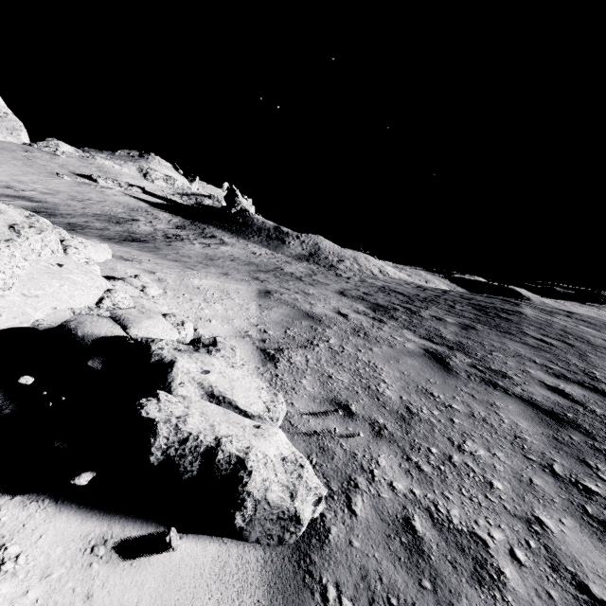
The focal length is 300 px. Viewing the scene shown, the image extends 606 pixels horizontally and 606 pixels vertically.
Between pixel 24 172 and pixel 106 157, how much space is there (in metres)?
23.2

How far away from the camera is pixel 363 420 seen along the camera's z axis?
3168 mm

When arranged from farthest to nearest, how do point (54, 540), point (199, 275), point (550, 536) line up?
point (199, 275)
point (550, 536)
point (54, 540)

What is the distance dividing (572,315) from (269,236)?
22732 millimetres

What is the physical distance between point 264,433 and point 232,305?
12.3ft

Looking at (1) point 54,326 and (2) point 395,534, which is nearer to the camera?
(2) point 395,534

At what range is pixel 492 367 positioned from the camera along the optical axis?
5582mm

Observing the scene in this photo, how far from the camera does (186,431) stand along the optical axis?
1.75 metres

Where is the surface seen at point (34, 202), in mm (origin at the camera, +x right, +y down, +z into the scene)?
(-16473, -6188, 18594)

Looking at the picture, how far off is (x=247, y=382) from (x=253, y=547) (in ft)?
3.74

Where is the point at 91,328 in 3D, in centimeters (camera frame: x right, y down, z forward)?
(-171, 20, 245)

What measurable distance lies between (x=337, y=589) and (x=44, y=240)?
3.32 meters

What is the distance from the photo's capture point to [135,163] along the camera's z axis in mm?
46562

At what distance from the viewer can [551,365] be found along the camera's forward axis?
6328 millimetres

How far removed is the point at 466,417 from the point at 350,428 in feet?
5.34

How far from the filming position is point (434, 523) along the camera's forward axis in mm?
2156

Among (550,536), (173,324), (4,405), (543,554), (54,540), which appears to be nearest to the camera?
(54,540)

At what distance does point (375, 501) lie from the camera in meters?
2.24

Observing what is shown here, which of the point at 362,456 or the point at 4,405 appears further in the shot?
the point at 362,456

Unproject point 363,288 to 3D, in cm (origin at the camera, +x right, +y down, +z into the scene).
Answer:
(279, -68, 1405)

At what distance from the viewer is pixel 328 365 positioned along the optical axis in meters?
4.25

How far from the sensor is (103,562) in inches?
54.6
